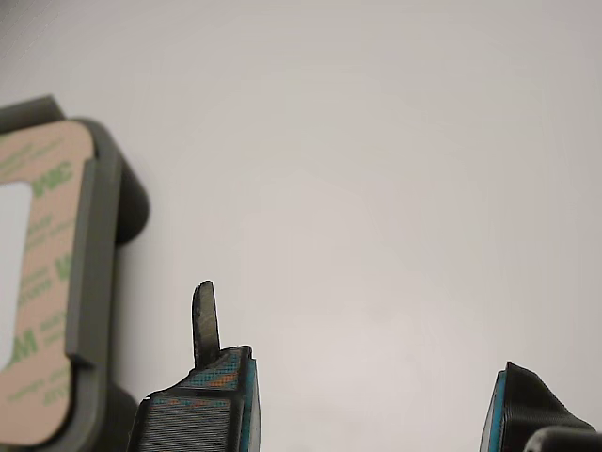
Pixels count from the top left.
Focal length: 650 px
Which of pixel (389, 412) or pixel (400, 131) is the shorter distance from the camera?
pixel (389, 412)

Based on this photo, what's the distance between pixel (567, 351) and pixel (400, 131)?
5.8 in

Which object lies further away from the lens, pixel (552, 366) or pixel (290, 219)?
pixel (290, 219)

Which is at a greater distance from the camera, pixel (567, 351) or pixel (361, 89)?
pixel (361, 89)

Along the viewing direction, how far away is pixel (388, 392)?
11.2 in

